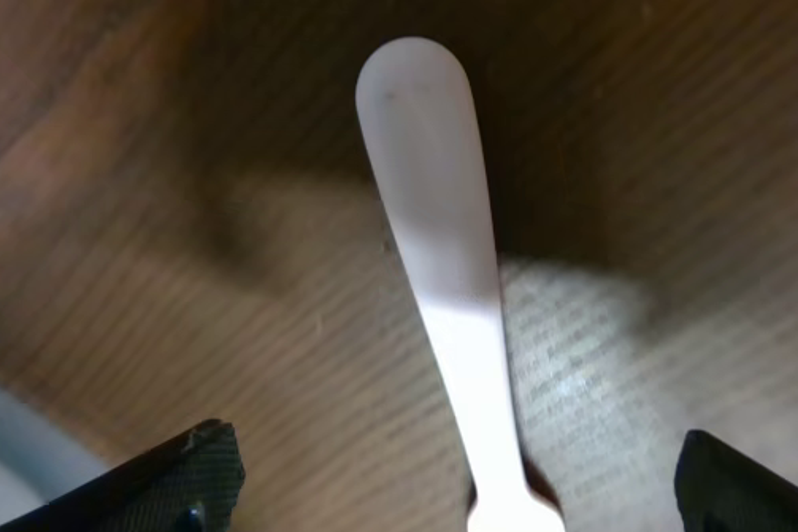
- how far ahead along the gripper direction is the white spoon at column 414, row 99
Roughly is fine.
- 0.03m
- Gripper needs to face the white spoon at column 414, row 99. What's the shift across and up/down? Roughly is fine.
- 0.01m to the left, then 0.06m up
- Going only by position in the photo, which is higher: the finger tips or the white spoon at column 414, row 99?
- the white spoon at column 414, row 99
